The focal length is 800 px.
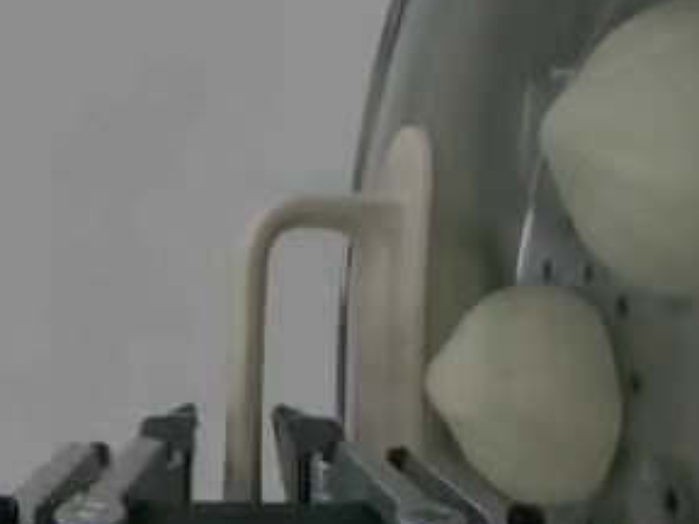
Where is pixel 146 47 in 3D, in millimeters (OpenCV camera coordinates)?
(-137, -146, 523)

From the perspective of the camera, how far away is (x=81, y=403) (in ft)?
1.724

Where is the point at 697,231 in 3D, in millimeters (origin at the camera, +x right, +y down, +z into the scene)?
(81, -8, 206)

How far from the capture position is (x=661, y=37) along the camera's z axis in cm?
21.1

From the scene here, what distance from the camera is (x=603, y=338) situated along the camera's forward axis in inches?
10.86

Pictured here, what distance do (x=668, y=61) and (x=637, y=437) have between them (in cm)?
12.2

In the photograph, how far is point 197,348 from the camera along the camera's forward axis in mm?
542

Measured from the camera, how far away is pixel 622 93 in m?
0.209

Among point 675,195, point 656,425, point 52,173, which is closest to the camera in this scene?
point 675,195

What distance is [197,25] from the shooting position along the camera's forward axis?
1.726 feet

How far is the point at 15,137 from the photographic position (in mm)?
510

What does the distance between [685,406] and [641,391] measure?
18 millimetres

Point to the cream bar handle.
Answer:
(248, 331)

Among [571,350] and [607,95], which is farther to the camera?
[571,350]

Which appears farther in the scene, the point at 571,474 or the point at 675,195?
the point at 571,474

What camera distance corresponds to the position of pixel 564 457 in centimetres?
26.5

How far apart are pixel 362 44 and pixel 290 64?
0.051 m

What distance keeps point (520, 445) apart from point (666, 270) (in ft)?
0.276

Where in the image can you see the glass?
(692,134)
